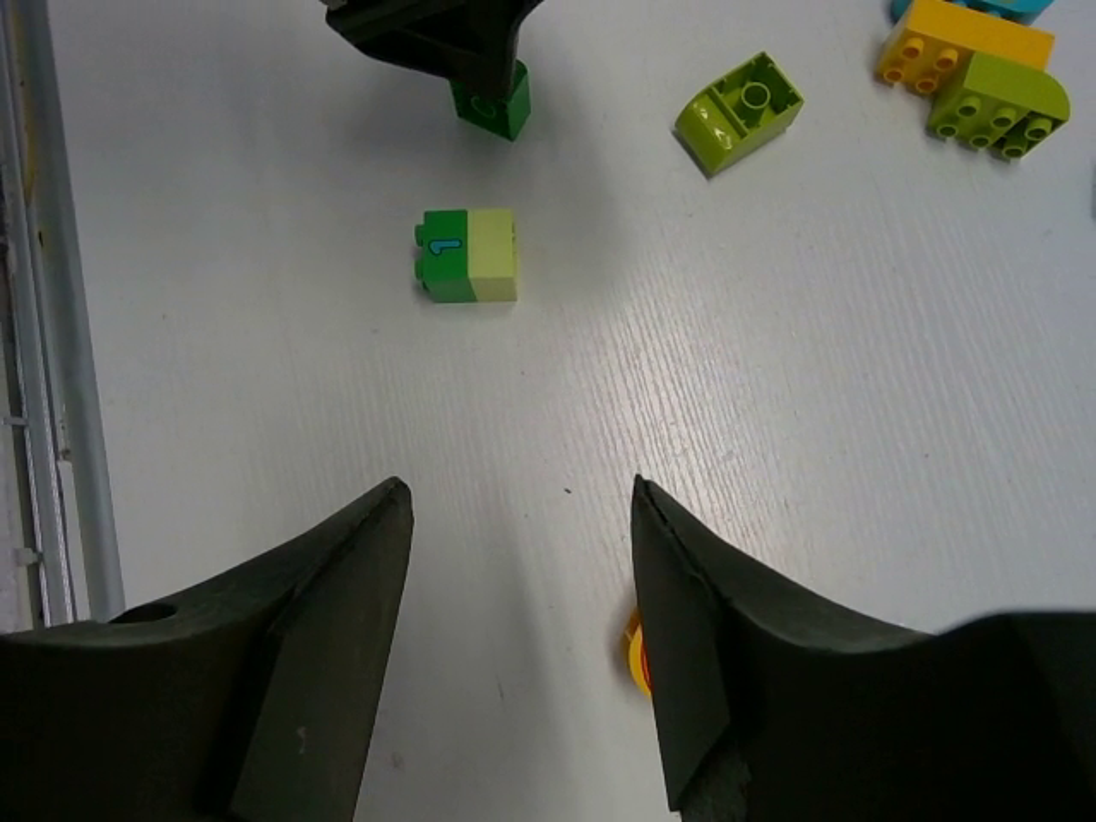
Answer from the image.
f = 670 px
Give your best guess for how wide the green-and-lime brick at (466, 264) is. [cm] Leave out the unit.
4.1
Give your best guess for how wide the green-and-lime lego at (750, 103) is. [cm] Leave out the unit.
3.6
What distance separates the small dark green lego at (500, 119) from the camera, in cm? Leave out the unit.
31.4
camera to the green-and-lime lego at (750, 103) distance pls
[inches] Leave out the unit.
12.5
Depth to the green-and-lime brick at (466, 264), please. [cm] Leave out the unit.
28.6
